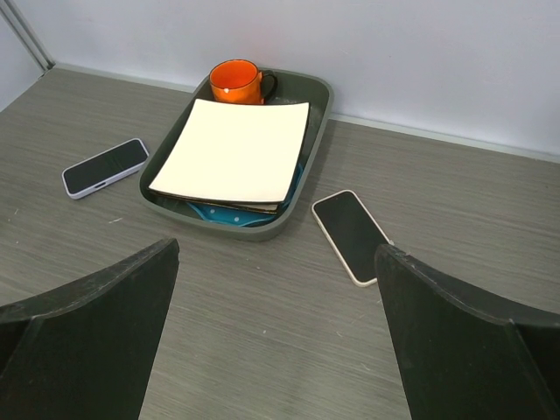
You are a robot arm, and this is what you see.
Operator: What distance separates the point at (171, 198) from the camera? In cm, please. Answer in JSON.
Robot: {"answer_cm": 50.6}
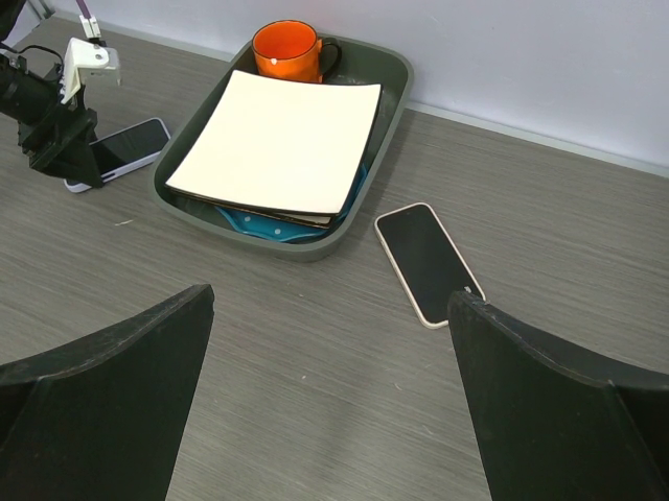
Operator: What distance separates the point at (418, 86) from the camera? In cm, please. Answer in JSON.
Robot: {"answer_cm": 60.9}
